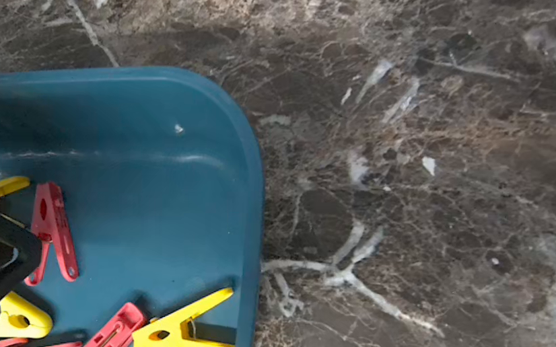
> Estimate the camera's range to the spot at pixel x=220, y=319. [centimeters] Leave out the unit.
22.1
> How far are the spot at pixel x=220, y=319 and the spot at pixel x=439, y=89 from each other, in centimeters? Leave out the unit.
14.5
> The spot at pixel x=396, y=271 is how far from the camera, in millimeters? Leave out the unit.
221
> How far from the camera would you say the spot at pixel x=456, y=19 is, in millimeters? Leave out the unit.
246
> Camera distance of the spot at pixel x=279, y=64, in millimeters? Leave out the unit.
254
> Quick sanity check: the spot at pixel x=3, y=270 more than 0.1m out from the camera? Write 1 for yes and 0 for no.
1
